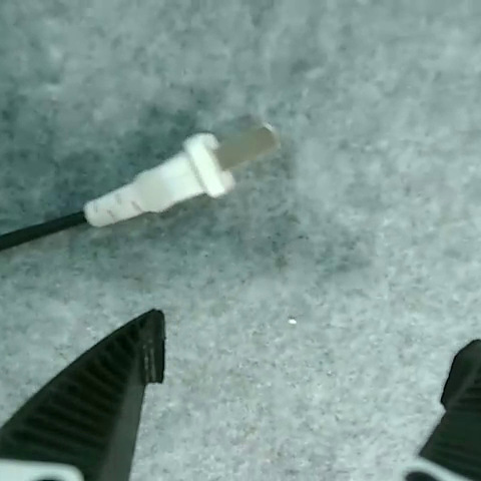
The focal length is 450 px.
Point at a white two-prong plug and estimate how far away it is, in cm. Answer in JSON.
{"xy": [199, 169], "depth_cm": 10.2}
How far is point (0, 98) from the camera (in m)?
0.12
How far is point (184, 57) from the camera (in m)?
0.11
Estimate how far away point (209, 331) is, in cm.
14.1
